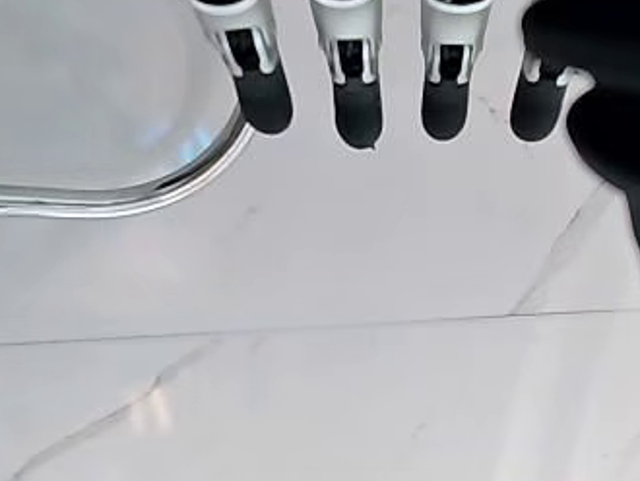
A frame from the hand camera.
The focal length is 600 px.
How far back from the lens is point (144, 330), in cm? 57.8 cm
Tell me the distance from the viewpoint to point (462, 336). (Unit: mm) 707 mm
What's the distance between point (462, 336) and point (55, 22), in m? 0.498 m
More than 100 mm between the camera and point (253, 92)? yes
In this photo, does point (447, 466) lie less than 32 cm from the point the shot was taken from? no
